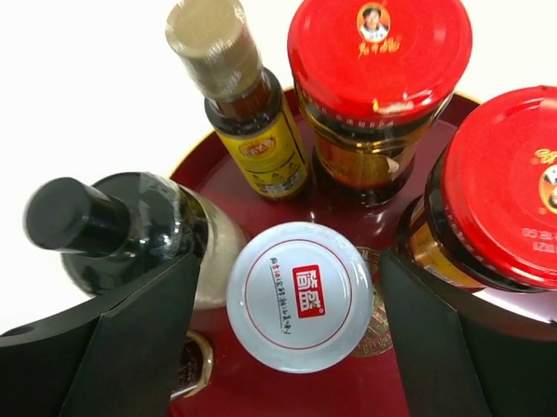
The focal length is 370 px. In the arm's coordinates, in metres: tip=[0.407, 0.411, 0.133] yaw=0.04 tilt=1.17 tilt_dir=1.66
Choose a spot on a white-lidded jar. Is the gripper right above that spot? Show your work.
White-lidded jar: pixel (300, 298)
Where the gripper would land: (289, 262)
Gap right in the picture ≈ 0.004 m
Gap up in the picture ≈ -0.015 m
Picture right, in the arm's axes = (cos(yaw), sin(yaw)) = (cos(0.04), sin(0.04)) = (0.999, 0.040)
Picture up, in the arm's axes = (-sin(yaw), cos(yaw)) = (-0.040, 0.999)
Move = gap right × picture right + gap up × picture up = 0.004 × (0.999, 0.040) + (-0.015) × (-0.040, 0.999) = (0.005, -0.015) m
New position = tip + move = (0.407, 0.411) + (0.005, -0.015) = (0.412, 0.396) m
Length of the move = √(0.005² + (-0.015)²) = 0.016 m
Lined up (within 0.02 m)? 0.016 < 0.02, so yes
